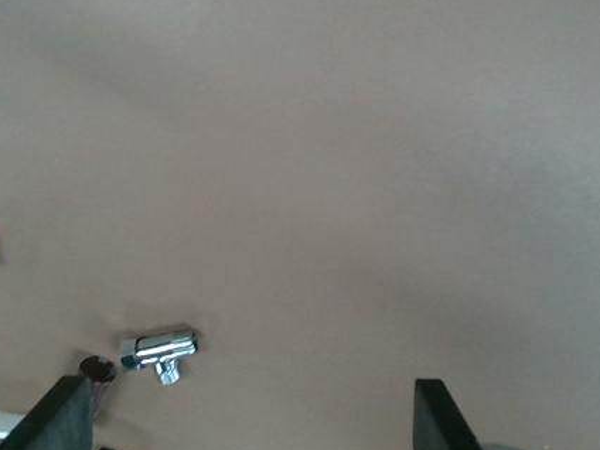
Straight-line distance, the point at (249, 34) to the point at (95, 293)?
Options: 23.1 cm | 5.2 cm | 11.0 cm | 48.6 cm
23.1 cm
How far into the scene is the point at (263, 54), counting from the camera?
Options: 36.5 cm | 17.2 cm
36.5 cm
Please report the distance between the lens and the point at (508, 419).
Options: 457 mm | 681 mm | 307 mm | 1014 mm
457 mm
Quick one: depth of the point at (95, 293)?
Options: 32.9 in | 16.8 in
16.8 in
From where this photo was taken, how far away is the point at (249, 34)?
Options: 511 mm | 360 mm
360 mm
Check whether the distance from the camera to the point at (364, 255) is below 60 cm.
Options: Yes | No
Yes
